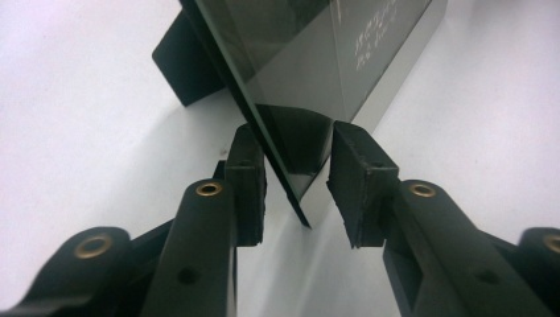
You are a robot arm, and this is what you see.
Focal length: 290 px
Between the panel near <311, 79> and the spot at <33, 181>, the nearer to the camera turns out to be the panel near <311, 79>.
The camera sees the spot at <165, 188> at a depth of 6 inches.
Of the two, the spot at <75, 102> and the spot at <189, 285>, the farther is the spot at <75, 102>.
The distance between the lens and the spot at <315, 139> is 4 inches.
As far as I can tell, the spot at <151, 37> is 7 inches from the camera.
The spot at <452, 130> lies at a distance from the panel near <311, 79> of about 4 inches.
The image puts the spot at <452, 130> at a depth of 6 inches.
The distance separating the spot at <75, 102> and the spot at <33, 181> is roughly 2 inches.
